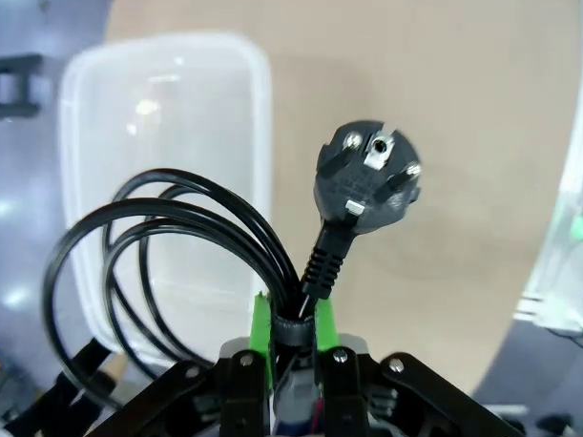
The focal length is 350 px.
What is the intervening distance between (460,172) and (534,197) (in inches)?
4.24

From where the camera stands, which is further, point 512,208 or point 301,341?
point 512,208

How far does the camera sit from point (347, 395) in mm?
89

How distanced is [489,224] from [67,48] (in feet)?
5.926

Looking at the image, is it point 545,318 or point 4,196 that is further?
point 4,196

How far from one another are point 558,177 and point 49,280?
0.490 metres

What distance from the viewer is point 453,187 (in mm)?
359

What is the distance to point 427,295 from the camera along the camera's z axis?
1.310 feet

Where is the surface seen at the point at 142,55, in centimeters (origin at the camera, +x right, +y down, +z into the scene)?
(-13.5, -14.8, 27.1)

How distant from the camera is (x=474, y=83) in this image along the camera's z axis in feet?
1.062

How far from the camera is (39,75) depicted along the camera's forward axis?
133.9cm

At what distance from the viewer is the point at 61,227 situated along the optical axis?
1.557 meters

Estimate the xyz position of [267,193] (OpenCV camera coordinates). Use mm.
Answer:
(-20, -21, 288)

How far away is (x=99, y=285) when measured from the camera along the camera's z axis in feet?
1.156

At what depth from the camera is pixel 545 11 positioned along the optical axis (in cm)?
27.8

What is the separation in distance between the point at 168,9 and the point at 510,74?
1.340 feet

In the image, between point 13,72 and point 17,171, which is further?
point 17,171
